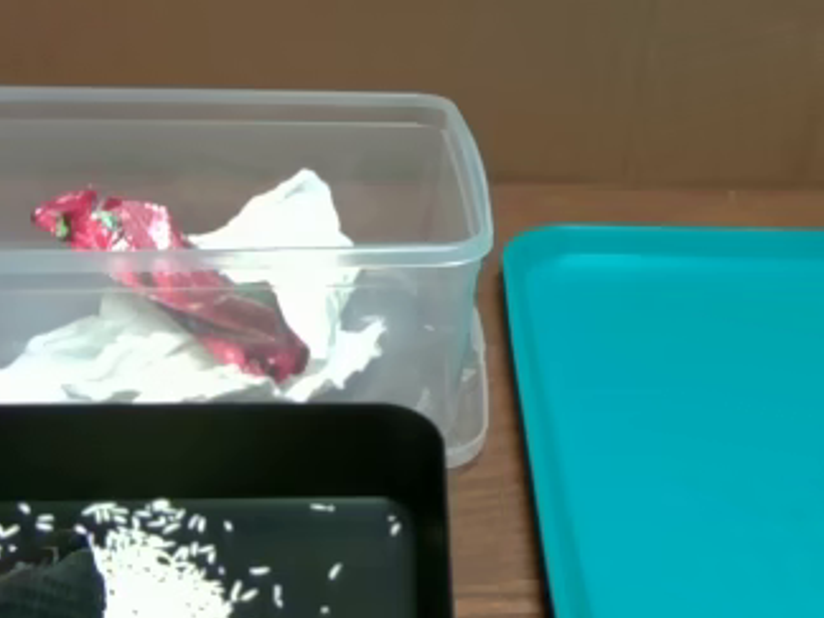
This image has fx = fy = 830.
**Question:** Would the hand remain short of the crinkled red wrapper located at (230, 316) following a 100 mm forward move along its axis?
[A] Yes
[B] No
**Answer:** A

**Question:** fingertips to the black tray located at (270, 459) under 170 mm?
[A] No
[B] Yes
**Answer:** A

**Question:** Is the gripper to the left of the teal tray located at (812, 408) in the image?
[A] No
[B] Yes
**Answer:** B

